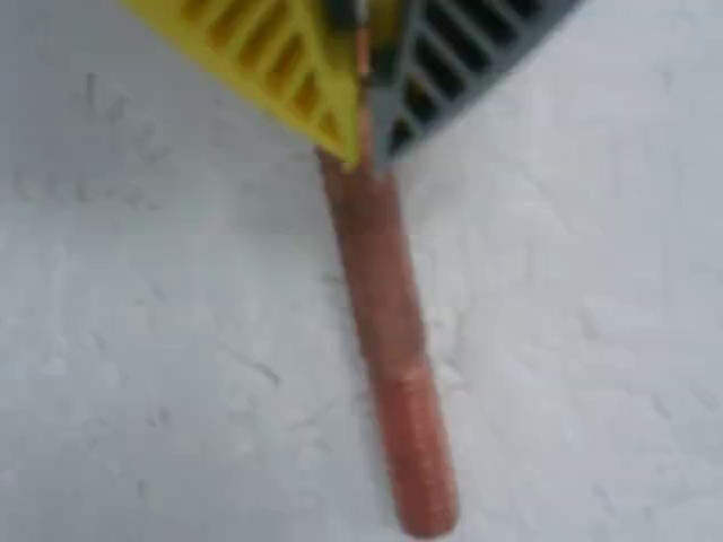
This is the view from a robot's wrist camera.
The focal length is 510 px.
| pixel (460,230) camera depth | 14.0 cm |
| pixel (110,365) z-depth | 14.6 cm |
| lens-to-pixel (233,365) distance | 14.5 cm |
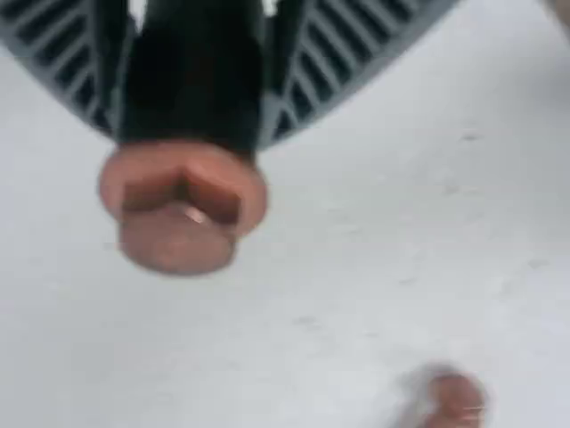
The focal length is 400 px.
| pixel (211,86) camera depth | 5.6 cm |
| the black sleeve near (192,80) z-depth | 5.6 cm |
| lens-to-pixel (187,45) distance | 5.8 cm |
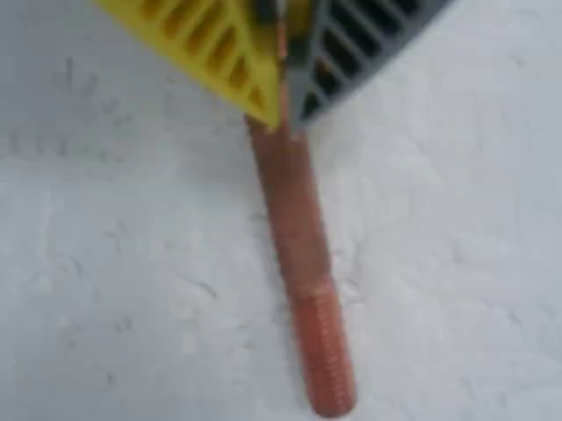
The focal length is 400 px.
| pixel (4,386) camera depth | 15.1 cm |
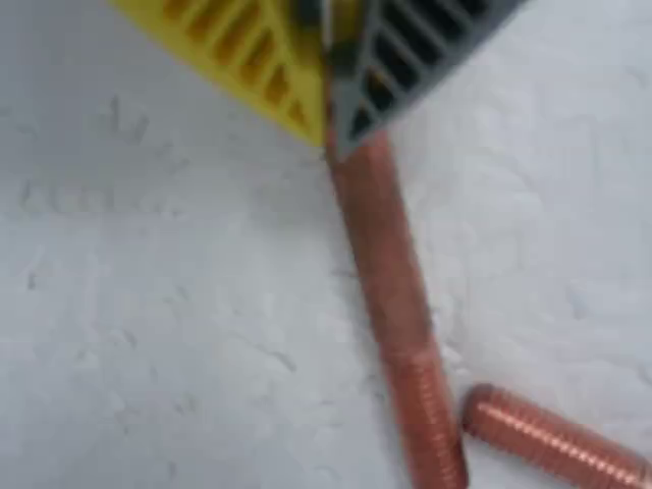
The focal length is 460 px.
| pixel (490,463) camera depth | 14.1 cm |
